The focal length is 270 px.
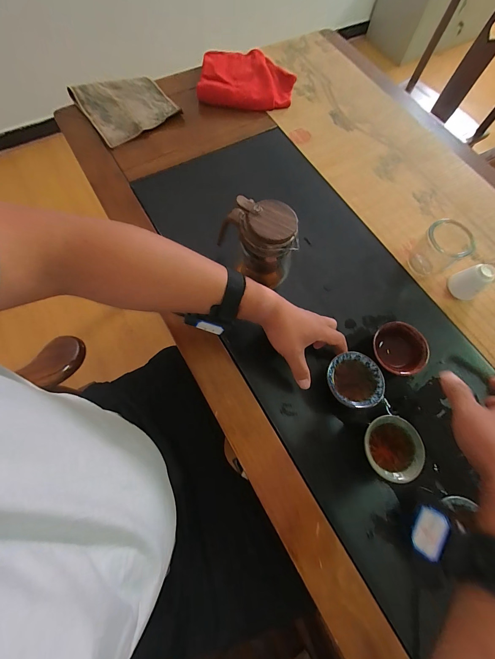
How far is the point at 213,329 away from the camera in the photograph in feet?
1.322

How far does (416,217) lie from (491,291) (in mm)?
196

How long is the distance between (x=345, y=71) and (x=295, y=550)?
1.014 meters

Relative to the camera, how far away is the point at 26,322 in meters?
1.052

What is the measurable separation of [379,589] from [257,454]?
22.2 cm

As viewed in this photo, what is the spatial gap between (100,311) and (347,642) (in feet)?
4.077

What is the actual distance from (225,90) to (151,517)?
2.768 ft

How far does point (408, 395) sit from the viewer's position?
1.482 ft

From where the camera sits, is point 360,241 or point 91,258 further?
point 360,241

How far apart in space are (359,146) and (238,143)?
271 millimetres

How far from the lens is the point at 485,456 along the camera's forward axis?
24.5cm

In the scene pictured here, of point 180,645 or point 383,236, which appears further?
point 383,236

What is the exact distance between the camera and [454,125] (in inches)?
44.49

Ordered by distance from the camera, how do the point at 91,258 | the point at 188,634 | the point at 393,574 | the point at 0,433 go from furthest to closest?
the point at 188,634 > the point at 393,574 > the point at 91,258 > the point at 0,433

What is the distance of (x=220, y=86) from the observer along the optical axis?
631 millimetres

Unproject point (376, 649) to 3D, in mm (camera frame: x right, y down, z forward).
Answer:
(151, 375, 320)

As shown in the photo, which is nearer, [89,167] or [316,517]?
[316,517]

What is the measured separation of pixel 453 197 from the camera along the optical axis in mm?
582

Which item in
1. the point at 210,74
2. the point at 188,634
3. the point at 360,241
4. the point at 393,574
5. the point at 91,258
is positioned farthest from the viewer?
the point at 210,74

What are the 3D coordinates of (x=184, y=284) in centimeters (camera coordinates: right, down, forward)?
(-7.0, -5.0, 30.5)

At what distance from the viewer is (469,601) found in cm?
19.8

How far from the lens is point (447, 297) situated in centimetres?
49.0

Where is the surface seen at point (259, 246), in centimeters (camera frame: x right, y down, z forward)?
(1.7, -11.4, 37.4)
